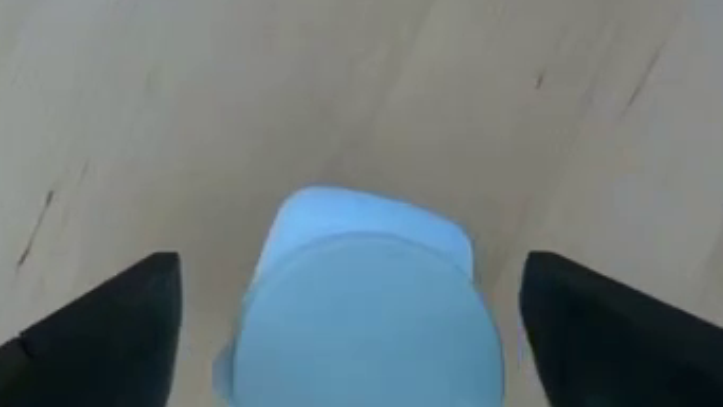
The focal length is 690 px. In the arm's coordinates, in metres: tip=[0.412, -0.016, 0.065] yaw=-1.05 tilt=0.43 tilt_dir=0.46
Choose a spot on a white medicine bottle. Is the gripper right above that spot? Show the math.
White medicine bottle: at (367, 367)
Going straight down, the gripper lands at: (349, 292)
Error right in the image ~ 0.001 m
Error up in the image ~ -0.009 m
Image right, in the arm's axes = (cos(yaw), sin(yaw)) = (cos(-1.05), sin(-1.05)) = (0.498, -0.867)
Image up, in the arm's axes = (-sin(yaw), cos(yaw)) = (0.867, 0.498)
Move = error right * image right + error up * image up = 0.001 * (0.498, -0.867) + (-0.009) * (0.867, 0.498) = (-0.007, -0.005) m
New position = tip + move = (0.412, -0.016) + (-0.007, -0.005) = (0.405, -0.021) m
Distance to move = sqrt((-0.007)**2 + (-0.005)**2) = 0.009 m
Lined up (within 0.02 m)? 0.009 < 0.02, so yes
